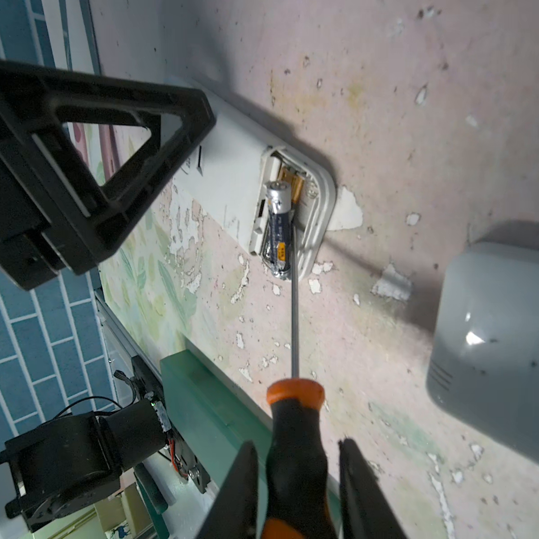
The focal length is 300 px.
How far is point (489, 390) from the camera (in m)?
0.086
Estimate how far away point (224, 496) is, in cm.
6.6
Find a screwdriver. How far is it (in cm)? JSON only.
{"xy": [298, 513], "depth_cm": 6.6}
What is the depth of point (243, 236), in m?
0.169
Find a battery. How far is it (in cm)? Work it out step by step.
Pixel: (277, 187)
Edge pixels: (279, 181), (279, 277)
Apparent span = 277 - 181 = 96 px
Physical span ≈ 4.2 cm
Depth = focal length · physical span / apparent span = 300 · 4.2 / 96 = 13.1 cm
